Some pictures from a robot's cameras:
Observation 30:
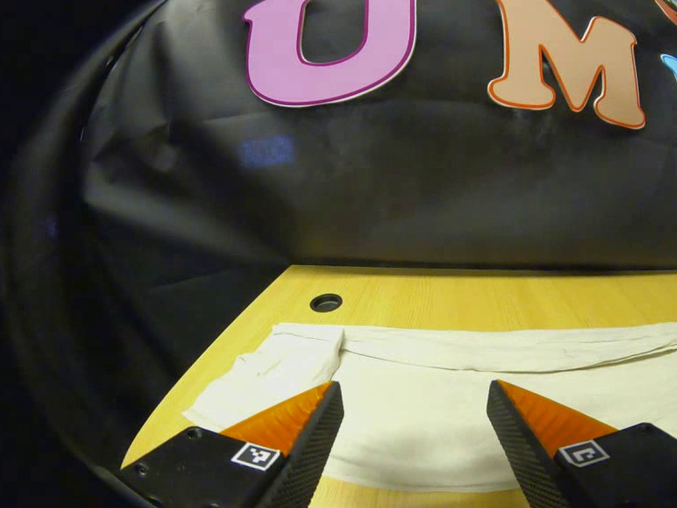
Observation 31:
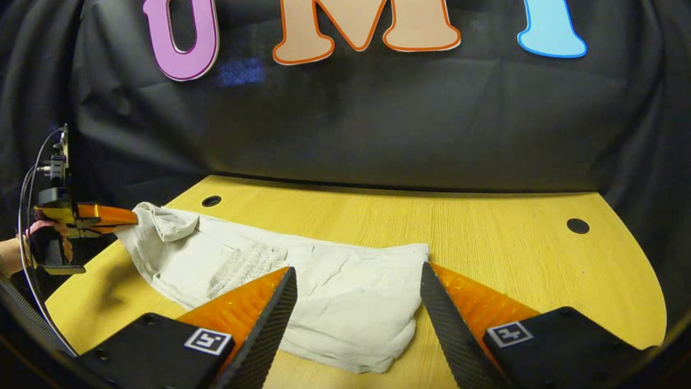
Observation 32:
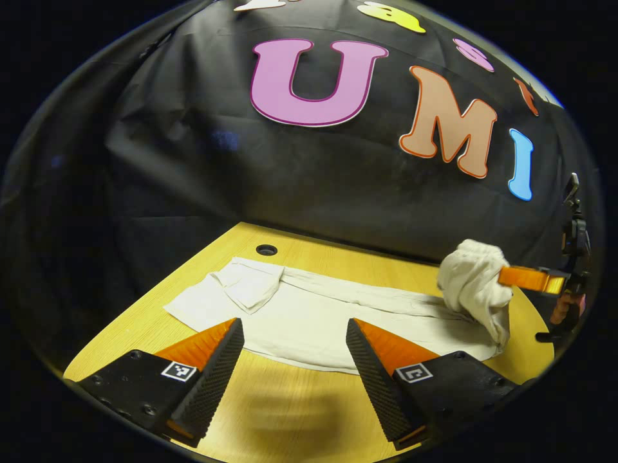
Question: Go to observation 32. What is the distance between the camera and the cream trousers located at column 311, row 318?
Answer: Around 318 millimetres.

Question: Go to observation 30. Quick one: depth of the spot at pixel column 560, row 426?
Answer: About 66 millimetres.

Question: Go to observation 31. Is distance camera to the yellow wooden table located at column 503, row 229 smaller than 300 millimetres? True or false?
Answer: false

